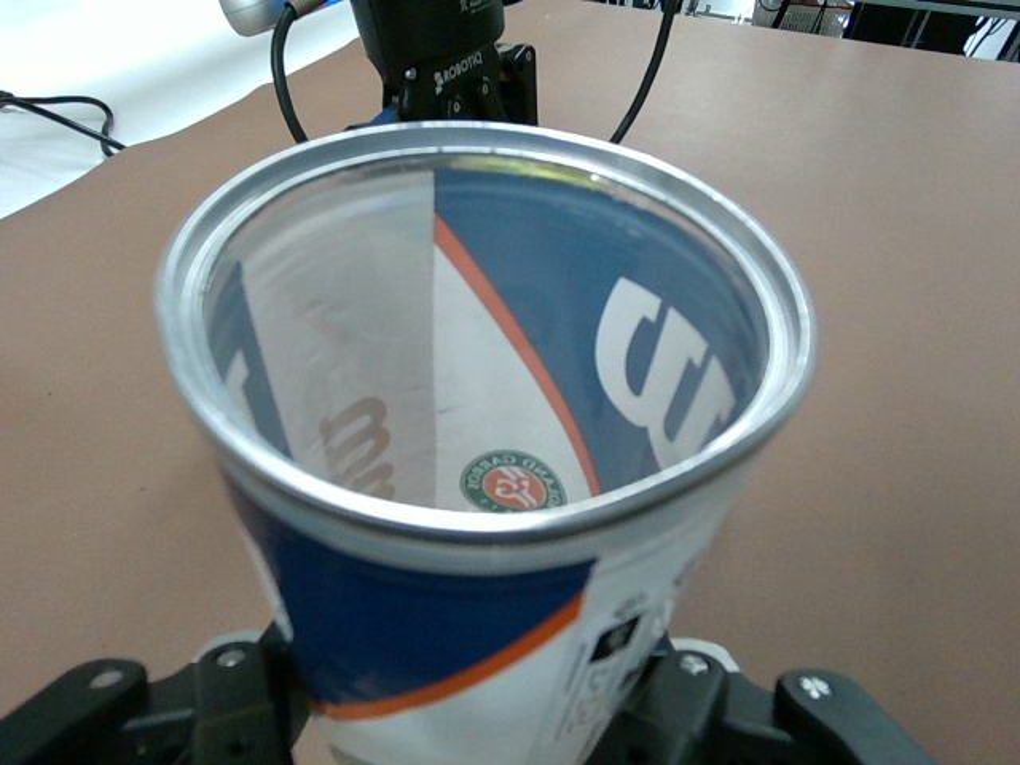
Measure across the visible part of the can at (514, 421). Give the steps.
True size ≈ 9.4 cm
Endpoints: (248, 534), (806, 299)
Size in pixels = √((806 - 248)² + (534 - 299)²) = 605 px
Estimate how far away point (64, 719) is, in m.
0.09
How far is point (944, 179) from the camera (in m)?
0.57
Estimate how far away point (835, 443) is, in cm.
33.2
